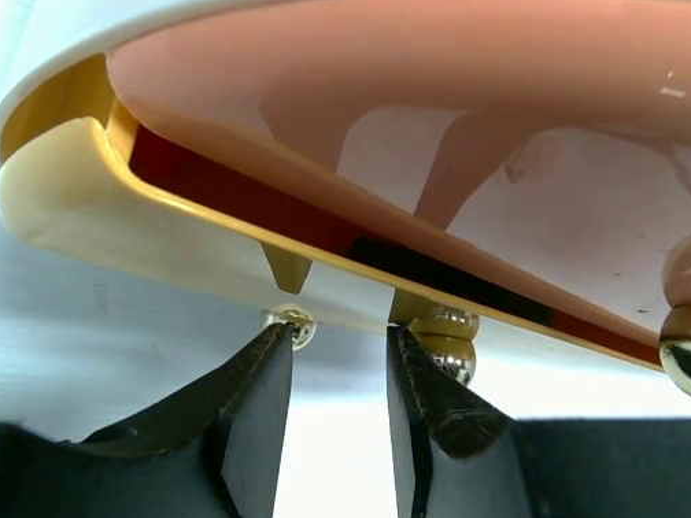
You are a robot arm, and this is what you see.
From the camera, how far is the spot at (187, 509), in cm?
6.4 cm.

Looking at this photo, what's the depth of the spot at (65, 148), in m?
0.082 m.

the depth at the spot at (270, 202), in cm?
9.8 cm.

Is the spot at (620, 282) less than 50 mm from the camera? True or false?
False.

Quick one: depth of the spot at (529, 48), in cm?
5.6 cm.

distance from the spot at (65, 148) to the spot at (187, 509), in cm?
5.5 cm.

